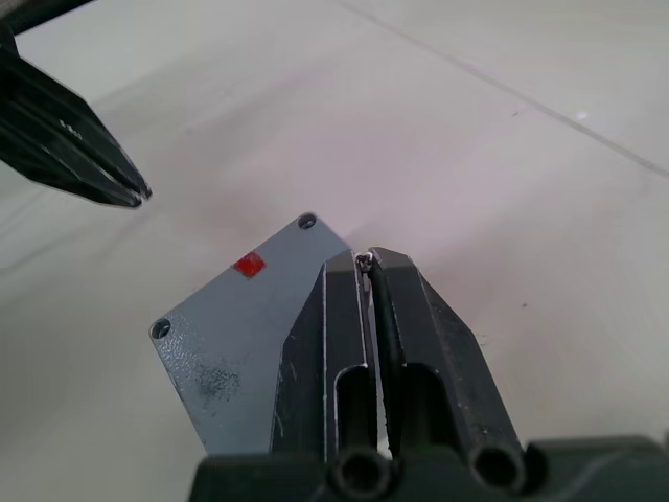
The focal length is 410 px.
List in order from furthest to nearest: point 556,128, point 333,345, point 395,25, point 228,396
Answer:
point 395,25
point 556,128
point 228,396
point 333,345

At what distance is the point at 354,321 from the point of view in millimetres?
70

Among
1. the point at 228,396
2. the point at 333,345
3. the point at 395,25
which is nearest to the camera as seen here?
the point at 333,345

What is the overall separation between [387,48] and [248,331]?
0.842 feet

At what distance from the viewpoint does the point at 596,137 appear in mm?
215

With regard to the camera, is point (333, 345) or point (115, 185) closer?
point (333, 345)

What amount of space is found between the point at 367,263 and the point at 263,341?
4.8cm

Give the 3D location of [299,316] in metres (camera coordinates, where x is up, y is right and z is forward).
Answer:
(-0.013, -0.006, 0.075)

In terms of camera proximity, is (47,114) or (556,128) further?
(556,128)

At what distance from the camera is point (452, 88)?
0.863ft

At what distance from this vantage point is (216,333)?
0.13m

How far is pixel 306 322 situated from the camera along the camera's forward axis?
2.86 inches

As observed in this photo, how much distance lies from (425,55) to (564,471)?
0.29 metres

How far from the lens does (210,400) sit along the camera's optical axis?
118mm

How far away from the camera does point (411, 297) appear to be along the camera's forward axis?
0.07 metres

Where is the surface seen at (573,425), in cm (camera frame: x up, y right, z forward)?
(-6.3, 8.4, 14.2)

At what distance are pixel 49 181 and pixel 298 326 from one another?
12.9 centimetres

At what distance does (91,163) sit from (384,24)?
0.27m

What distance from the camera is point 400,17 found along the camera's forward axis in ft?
1.08

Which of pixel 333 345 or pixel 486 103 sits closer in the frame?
pixel 333 345

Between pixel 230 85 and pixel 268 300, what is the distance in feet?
0.78

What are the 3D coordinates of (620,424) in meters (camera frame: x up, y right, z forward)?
(-0.061, 0.099, 0.140)

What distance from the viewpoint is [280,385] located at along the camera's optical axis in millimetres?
64
